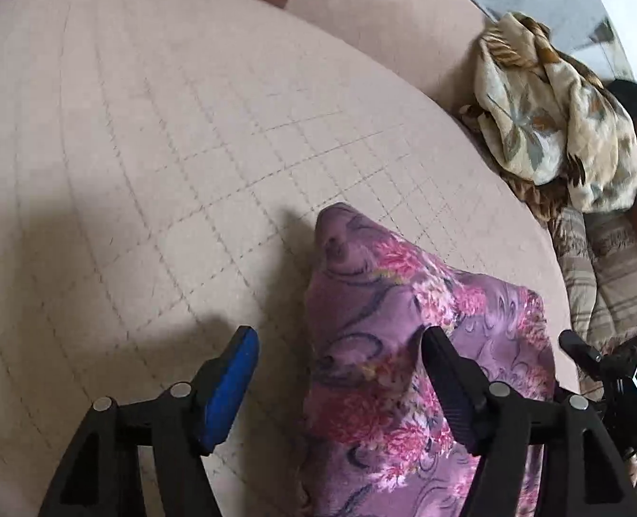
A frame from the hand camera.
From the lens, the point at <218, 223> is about 0.15 metres away.
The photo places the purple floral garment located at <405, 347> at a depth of 0.11 metres.
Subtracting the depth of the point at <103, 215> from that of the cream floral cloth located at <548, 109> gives 0.24 metres.
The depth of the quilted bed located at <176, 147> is 0.16 metres.
